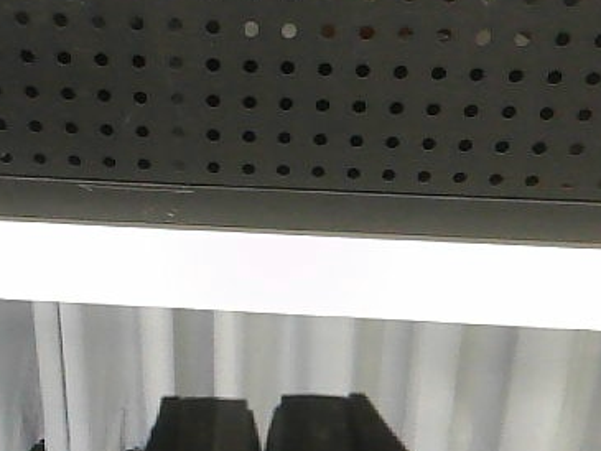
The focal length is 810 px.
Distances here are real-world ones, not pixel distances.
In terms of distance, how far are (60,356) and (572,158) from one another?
103.2 cm

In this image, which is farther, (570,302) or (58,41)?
(570,302)

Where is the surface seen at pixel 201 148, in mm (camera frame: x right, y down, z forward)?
(-44, -34, 364)

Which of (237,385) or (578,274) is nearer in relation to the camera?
(578,274)

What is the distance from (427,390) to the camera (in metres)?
1.26

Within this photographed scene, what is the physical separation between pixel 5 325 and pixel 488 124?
3.458 ft

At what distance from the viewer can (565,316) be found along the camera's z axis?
0.37 meters

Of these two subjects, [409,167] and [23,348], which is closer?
[409,167]

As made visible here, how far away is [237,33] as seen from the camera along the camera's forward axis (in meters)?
0.34

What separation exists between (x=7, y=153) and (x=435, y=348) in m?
0.94

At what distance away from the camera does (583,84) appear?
349 mm

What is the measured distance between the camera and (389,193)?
376 mm

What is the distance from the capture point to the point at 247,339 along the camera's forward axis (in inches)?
48.40

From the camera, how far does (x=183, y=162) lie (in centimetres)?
36.8

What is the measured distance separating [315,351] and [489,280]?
899mm

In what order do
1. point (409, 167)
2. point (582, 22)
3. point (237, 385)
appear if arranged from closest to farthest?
point (582, 22) → point (409, 167) → point (237, 385)

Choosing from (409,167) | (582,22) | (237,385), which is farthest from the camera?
(237,385)

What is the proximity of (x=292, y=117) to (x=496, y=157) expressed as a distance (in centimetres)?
9.2

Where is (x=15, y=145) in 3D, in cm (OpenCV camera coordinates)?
(-12.9, -3.6, 36.4)

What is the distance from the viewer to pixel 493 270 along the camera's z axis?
1.247 feet

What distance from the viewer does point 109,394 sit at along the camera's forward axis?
131.0 centimetres

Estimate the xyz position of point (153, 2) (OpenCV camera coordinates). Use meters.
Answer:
(-0.060, -0.092, 0.334)

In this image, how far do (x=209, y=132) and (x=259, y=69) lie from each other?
0.04 m
